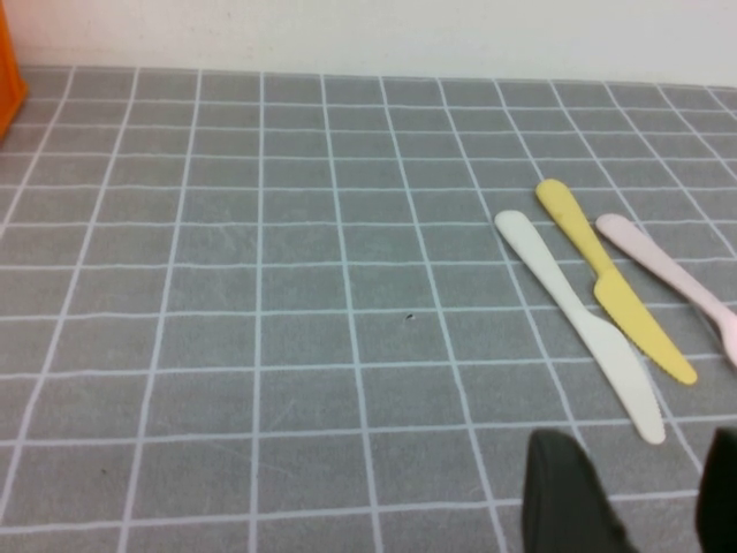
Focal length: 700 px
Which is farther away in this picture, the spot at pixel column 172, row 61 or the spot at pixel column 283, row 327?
spot at pixel column 172, row 61
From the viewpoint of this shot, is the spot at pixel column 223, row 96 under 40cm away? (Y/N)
N.
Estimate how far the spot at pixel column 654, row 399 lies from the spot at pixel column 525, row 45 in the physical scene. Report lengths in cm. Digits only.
33.5
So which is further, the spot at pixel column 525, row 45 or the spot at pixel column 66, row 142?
spot at pixel column 525, row 45
